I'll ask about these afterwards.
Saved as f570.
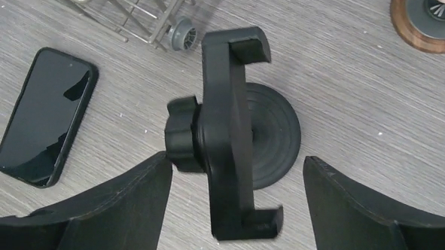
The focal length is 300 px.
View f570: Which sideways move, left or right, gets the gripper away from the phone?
right

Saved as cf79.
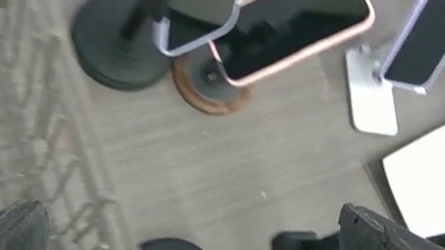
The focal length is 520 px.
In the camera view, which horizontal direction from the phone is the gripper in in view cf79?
left

